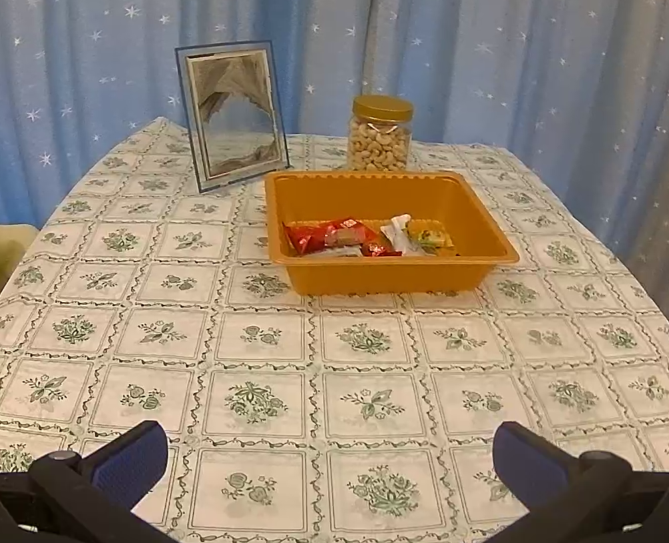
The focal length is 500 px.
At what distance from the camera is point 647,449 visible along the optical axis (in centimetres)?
37.6

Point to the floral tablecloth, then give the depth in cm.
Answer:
(276, 349), 47.0 cm

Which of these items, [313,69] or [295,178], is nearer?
[295,178]

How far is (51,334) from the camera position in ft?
1.501

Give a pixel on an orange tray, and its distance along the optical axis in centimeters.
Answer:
[383, 273], 52.8 centimeters

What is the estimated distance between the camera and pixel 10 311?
1.562 feet

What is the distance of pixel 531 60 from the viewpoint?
1.009m

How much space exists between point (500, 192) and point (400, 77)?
36.7cm

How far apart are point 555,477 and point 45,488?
0.342ft

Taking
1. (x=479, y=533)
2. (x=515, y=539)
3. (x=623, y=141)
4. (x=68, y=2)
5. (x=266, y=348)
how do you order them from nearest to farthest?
(x=515, y=539) < (x=479, y=533) < (x=266, y=348) < (x=68, y=2) < (x=623, y=141)

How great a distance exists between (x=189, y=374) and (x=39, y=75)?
86.3cm

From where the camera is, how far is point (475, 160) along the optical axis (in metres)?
0.944

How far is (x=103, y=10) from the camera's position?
848 mm

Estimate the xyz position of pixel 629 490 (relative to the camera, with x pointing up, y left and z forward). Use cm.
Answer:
(-4.1, -5.7, 7.6)

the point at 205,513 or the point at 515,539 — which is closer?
the point at 515,539

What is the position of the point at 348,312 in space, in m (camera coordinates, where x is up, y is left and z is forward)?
(-0.043, -0.015, 0.527)

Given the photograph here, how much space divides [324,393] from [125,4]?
884 mm

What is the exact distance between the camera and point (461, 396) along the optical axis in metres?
0.433

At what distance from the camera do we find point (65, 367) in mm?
421
